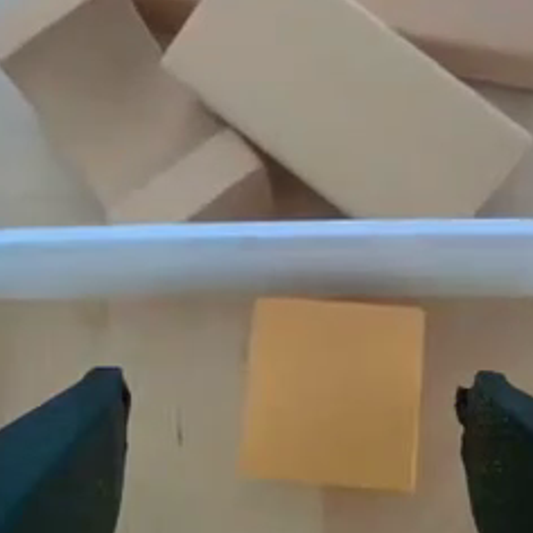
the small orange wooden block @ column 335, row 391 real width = 2.9 cm.
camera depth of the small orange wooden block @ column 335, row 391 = 12.4 cm.
